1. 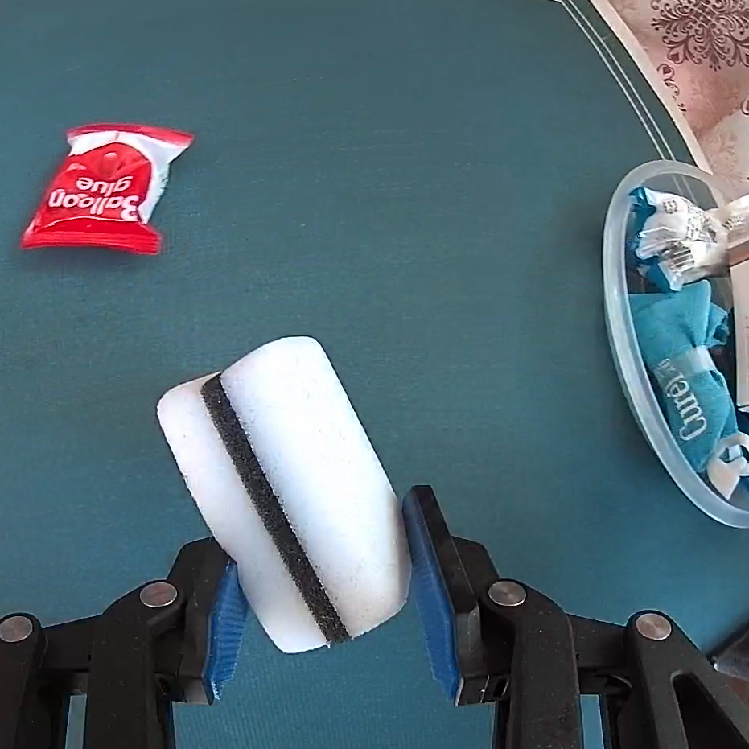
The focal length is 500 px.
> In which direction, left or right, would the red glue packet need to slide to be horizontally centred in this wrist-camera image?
right
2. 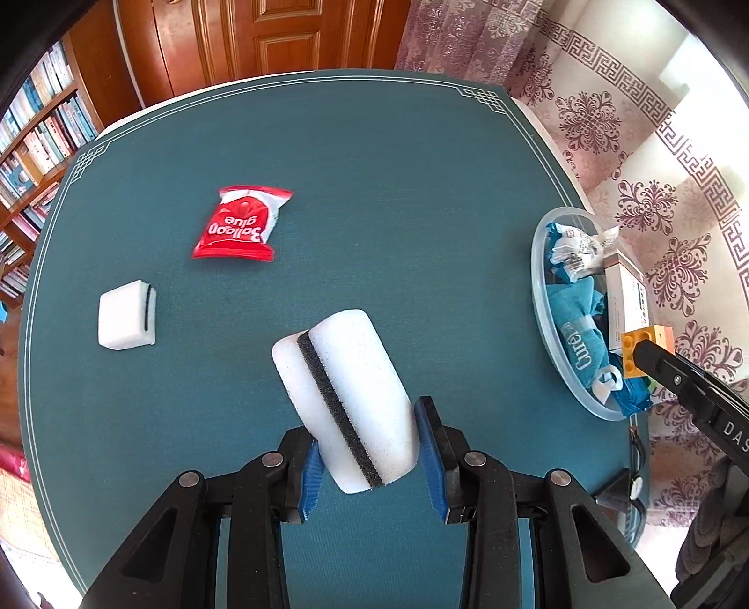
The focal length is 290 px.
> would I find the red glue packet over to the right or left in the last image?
left
